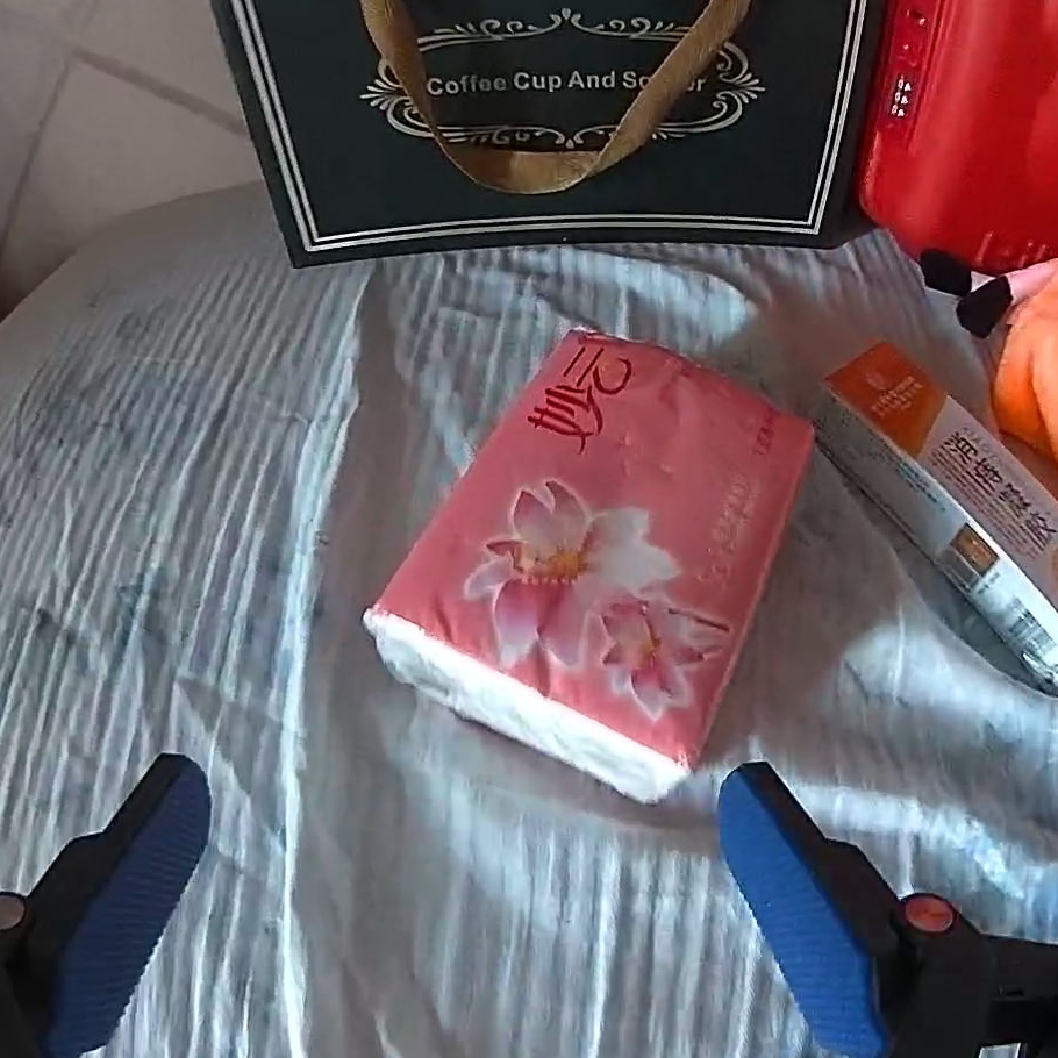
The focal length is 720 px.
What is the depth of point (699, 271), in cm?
28.6
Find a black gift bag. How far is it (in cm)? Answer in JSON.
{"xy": [551, 77], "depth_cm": 24.1}
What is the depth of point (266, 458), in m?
0.263
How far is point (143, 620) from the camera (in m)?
0.232
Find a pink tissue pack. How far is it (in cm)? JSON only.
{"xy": [592, 565], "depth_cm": 16.2}
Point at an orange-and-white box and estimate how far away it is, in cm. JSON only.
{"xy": [964, 513], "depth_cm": 19.1}
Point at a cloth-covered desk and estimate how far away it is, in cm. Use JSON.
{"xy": [112, 600], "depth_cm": 23.8}
